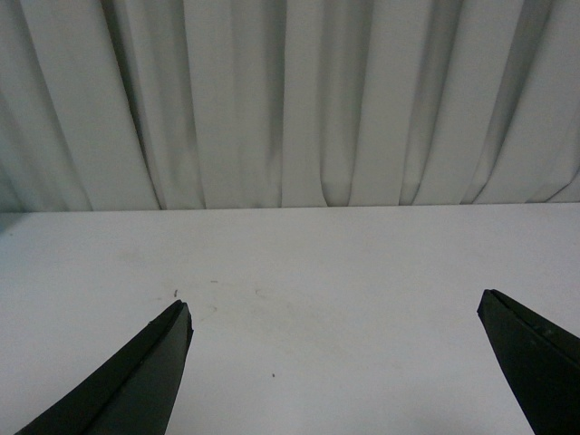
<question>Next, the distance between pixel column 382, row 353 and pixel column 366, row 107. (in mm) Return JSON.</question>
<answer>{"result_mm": 350}</answer>
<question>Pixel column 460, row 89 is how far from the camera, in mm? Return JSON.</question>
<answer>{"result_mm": 541}</answer>
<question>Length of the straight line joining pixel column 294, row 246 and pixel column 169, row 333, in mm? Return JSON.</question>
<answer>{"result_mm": 494}</answer>
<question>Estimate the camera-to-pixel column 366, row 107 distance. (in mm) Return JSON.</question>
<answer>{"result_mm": 543}</answer>
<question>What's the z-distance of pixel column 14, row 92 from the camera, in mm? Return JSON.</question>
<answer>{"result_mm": 510}</answer>
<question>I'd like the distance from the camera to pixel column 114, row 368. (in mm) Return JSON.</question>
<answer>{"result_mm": 73}</answer>
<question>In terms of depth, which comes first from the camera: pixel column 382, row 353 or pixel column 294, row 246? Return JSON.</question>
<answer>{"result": "pixel column 382, row 353"}</answer>
